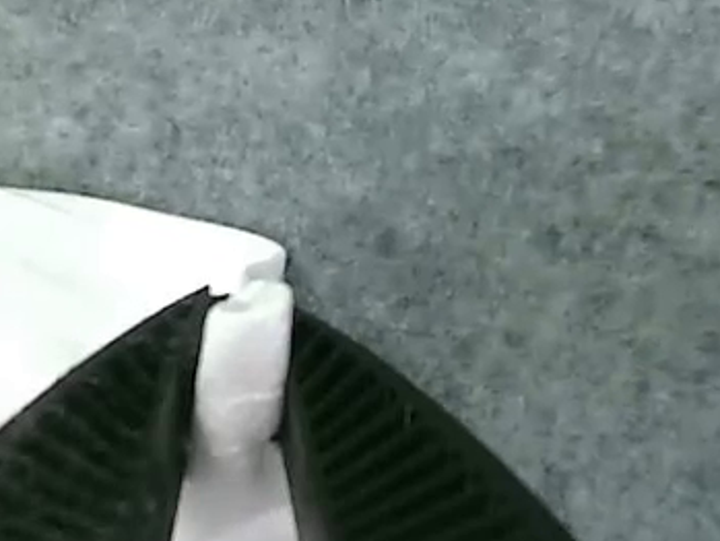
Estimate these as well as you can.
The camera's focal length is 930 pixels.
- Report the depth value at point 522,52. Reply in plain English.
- Along the camera's viewing axis, point 522,52 is 14.6 centimetres out.
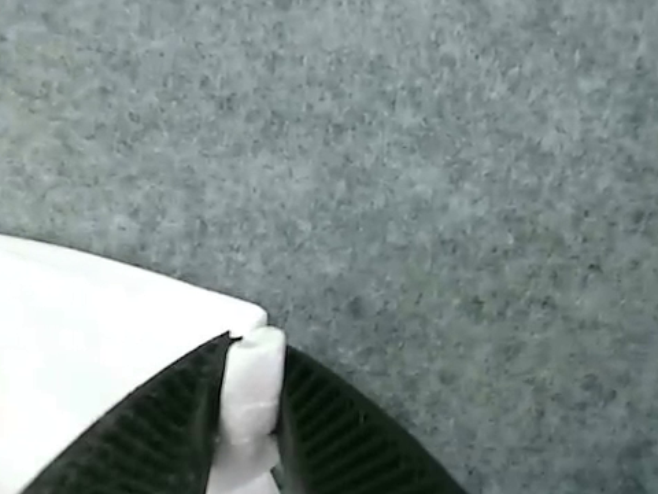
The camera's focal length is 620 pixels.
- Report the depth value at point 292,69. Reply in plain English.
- Along the camera's viewing axis, point 292,69 is 13.2 centimetres out.
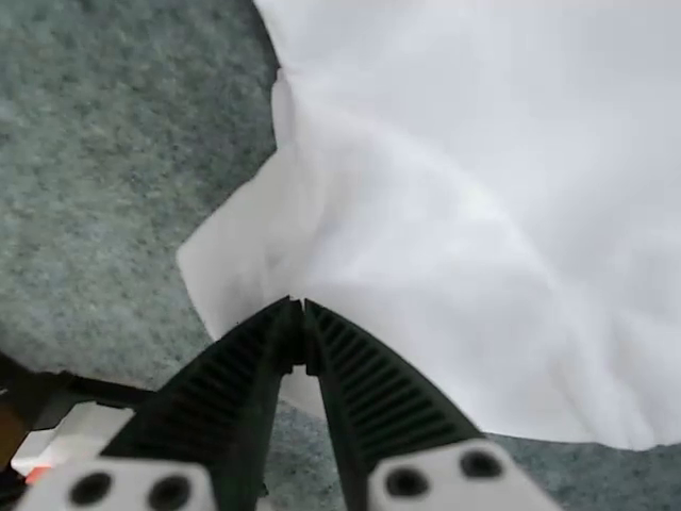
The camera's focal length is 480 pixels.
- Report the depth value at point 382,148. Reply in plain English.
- Along the camera's viewing axis, point 382,148 is 11.0 centimetres out.
